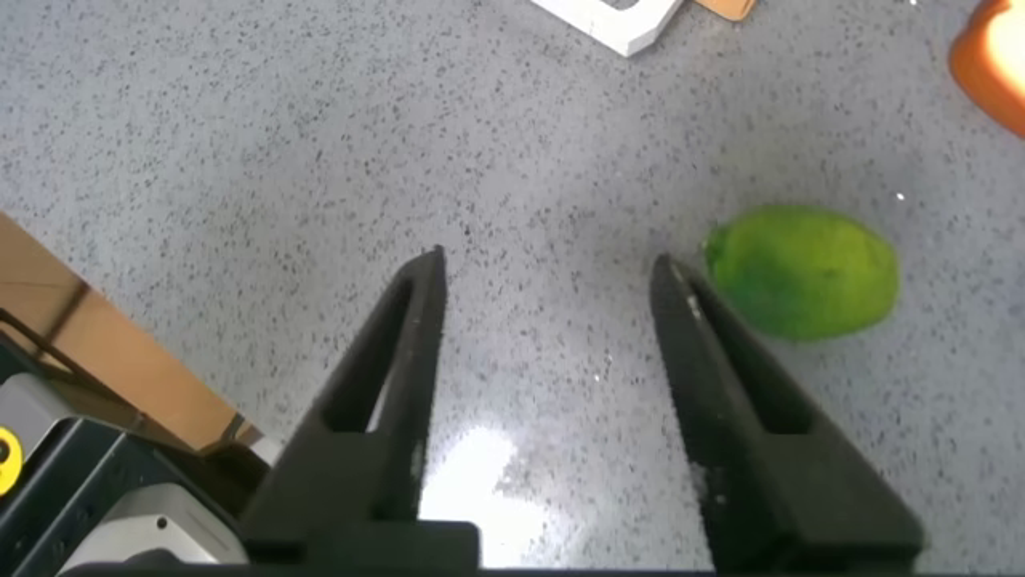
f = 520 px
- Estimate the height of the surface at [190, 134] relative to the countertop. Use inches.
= 0.0
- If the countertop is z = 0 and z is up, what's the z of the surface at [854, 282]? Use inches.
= 2.2
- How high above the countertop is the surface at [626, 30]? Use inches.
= 1.7
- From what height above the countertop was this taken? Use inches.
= 11.5
